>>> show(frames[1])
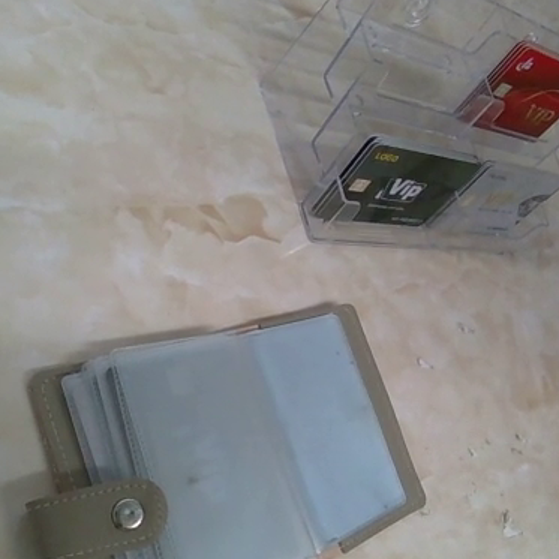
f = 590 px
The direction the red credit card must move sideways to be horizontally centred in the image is left.
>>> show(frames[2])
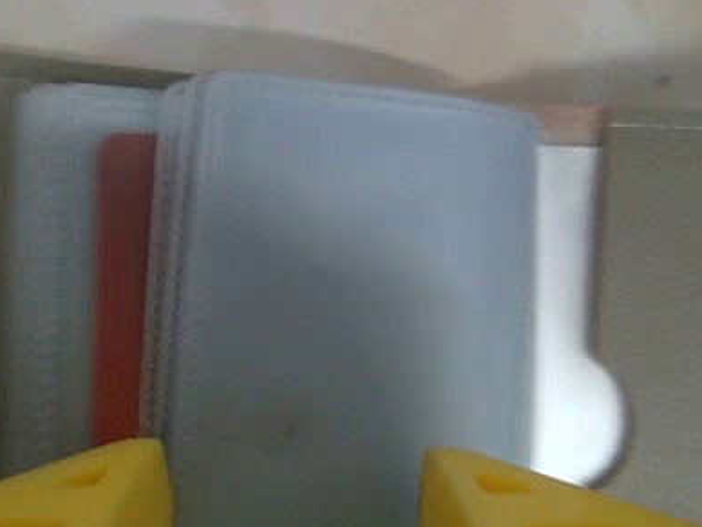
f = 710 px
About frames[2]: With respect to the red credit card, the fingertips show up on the right side of the frame.
